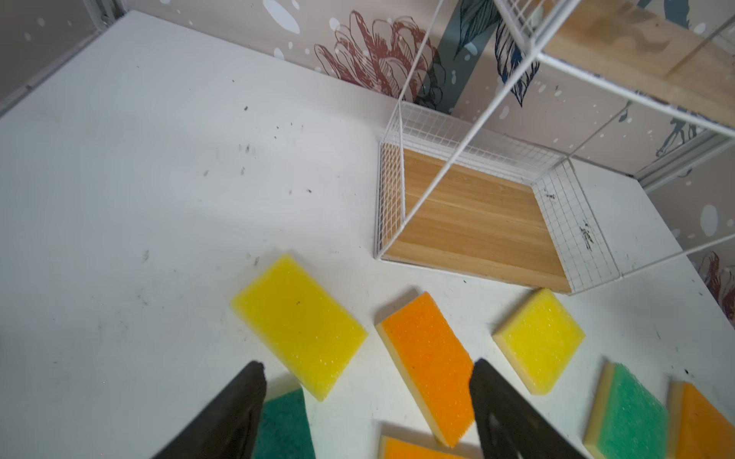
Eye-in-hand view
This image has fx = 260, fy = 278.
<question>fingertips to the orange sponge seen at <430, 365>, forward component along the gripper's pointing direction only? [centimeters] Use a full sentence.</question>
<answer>The fingertips would come level with the orange sponge seen at <430, 365> after a forward move of 11.0 centimeters.</answer>
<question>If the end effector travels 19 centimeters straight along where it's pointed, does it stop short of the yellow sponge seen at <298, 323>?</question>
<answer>no</answer>
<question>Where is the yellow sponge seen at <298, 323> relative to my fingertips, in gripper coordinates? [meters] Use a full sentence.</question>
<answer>In the tool frame, the offset from the fingertips to the yellow sponge seen at <298, 323> is 0.061 meters left, 0.096 meters down and 0.114 meters forward.</answer>
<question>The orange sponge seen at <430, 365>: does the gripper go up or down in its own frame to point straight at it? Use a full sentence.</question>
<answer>In the tool frame, pointing straight at the orange sponge seen at <430, 365> requires the gripper to move down.</answer>
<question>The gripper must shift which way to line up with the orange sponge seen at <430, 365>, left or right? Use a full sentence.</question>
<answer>With the gripper as reference, the orange sponge seen at <430, 365> sits to the right.</answer>
